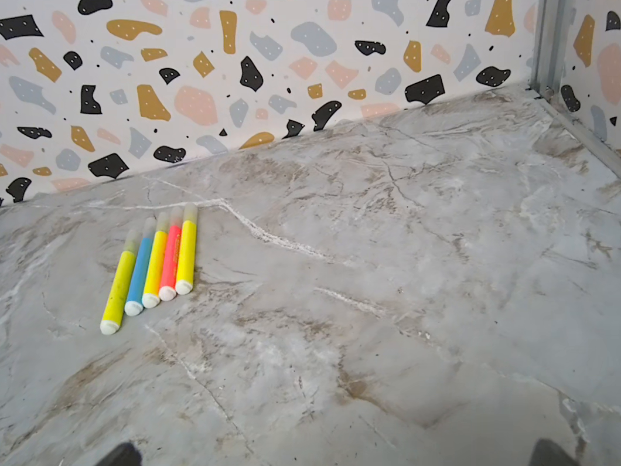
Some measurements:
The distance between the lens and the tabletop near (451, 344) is 27.7 cm.
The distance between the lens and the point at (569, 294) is 28.1 cm.
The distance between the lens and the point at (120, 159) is 63.7 cm.
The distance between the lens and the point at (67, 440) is 30.4 cm.
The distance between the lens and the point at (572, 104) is 52.0 cm.
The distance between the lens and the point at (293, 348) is 31.0 cm.
